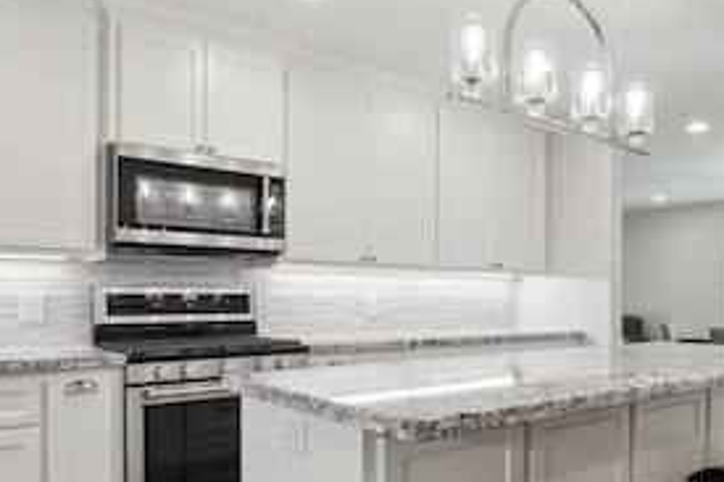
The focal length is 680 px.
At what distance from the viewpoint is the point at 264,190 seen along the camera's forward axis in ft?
11.3

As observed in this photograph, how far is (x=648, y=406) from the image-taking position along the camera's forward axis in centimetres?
194

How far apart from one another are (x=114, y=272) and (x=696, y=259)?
7387mm

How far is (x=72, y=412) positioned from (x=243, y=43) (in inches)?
72.5

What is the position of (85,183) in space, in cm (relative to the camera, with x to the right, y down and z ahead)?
(-112, -22, 315)

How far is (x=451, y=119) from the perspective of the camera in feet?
14.2

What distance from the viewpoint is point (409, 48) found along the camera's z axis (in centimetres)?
364

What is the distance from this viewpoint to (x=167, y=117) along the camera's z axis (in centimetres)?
330

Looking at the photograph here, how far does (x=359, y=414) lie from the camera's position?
1.30 m

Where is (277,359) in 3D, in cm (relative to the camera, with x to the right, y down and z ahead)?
(-34, 54, 309)

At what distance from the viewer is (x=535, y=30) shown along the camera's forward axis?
320 centimetres

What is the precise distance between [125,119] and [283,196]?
75cm

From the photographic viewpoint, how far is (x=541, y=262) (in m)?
4.63

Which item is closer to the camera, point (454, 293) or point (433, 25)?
point (433, 25)

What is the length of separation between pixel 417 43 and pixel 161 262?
1.66 m

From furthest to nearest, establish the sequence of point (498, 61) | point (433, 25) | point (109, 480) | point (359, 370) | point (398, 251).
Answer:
point (398, 251)
point (433, 25)
point (109, 480)
point (498, 61)
point (359, 370)

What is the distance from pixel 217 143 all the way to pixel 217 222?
38 centimetres

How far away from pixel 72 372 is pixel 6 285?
0.71 m

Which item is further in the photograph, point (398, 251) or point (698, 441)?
point (398, 251)

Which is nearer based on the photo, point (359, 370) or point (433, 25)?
point (359, 370)

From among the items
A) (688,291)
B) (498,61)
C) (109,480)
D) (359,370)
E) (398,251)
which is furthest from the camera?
(688,291)

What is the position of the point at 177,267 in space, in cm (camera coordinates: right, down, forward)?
(-86, 15, 355)

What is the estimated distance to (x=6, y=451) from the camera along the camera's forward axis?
8.67ft
